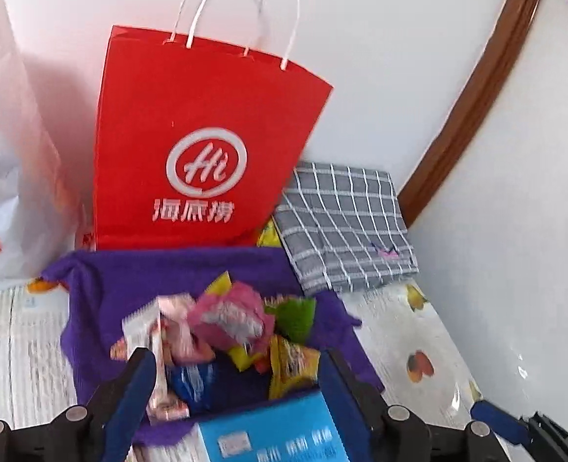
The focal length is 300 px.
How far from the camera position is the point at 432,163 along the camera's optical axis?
663 millimetres

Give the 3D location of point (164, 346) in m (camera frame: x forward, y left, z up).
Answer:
(0.238, 0.104, -0.101)

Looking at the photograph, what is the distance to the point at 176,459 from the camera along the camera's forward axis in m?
0.201

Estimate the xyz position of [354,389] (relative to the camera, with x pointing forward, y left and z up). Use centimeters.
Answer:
(8.4, -2.4, -4.8)

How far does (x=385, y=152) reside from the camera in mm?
614

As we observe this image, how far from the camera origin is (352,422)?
7.5 centimetres

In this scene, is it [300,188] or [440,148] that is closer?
[300,188]

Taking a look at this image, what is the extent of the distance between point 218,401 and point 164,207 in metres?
0.214

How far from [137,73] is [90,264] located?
0.690 ft

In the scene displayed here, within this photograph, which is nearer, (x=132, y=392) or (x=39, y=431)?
(x=39, y=431)

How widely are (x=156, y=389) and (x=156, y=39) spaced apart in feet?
1.108

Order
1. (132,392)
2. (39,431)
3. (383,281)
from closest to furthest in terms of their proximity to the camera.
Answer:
(39,431) → (132,392) → (383,281)

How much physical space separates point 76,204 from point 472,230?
0.766 meters

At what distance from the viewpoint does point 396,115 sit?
21.68 inches

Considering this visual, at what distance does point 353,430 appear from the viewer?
0.073m

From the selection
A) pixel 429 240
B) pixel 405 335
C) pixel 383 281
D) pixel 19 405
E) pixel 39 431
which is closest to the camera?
pixel 39 431

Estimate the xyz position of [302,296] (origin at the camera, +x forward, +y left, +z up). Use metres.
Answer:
(0.410, -0.027, -0.089)

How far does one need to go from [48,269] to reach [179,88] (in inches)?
8.99

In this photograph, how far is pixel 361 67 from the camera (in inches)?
17.24

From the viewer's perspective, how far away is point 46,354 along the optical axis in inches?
8.31

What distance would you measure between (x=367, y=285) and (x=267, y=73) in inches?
14.34

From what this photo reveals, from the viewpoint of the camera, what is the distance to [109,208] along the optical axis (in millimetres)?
276

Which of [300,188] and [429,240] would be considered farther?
[429,240]
